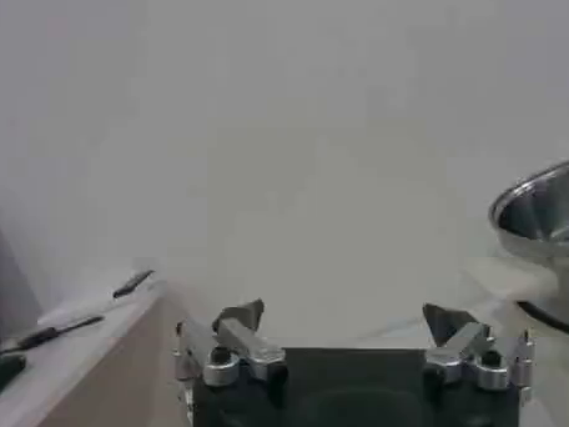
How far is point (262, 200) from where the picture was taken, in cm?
66.8 centimetres

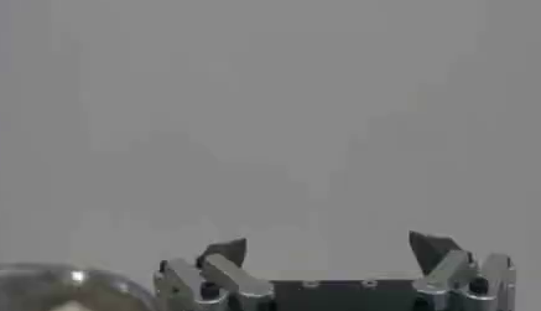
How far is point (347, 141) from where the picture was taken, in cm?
54.5 centimetres

